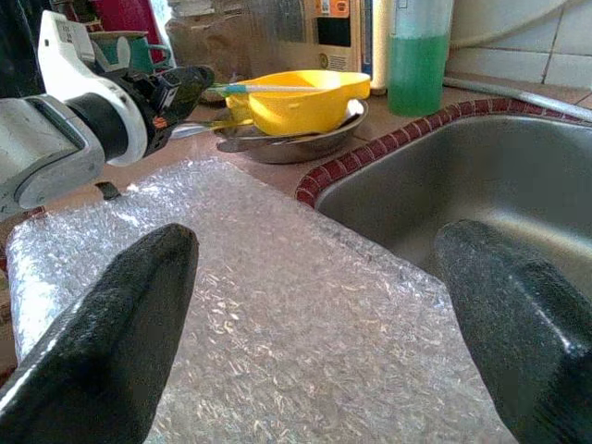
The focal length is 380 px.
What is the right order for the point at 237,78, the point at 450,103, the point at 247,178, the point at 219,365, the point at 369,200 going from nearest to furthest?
the point at 219,365, the point at 247,178, the point at 369,200, the point at 450,103, the point at 237,78

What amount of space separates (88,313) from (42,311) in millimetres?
183

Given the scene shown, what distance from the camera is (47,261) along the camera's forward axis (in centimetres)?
24.6

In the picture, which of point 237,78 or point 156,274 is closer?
point 156,274

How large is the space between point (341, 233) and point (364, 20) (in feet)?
1.026

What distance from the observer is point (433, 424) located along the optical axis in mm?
126

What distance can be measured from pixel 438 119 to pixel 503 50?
0.549 ft

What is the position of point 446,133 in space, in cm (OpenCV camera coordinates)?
(17.5, -9.6, 43.2)

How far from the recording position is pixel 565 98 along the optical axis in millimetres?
425

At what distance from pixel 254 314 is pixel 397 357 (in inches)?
2.68

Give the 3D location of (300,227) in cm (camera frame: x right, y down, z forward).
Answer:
(0.3, 0.7, 23.6)

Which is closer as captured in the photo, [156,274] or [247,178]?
[156,274]

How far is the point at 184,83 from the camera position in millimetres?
297

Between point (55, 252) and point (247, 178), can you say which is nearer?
point (55, 252)

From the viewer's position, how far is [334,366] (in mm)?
150

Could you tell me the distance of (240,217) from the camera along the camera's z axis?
0.838 feet

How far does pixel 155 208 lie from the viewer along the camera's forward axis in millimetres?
284

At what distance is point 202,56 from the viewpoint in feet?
1.624

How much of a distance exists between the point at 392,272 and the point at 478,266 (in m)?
0.112

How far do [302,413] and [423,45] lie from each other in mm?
374

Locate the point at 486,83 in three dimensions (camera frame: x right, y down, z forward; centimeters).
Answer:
(23.5, -16.4, 45.9)

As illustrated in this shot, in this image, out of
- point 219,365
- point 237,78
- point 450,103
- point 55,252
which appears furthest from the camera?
point 237,78

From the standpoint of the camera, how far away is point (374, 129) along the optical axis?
1.330 ft
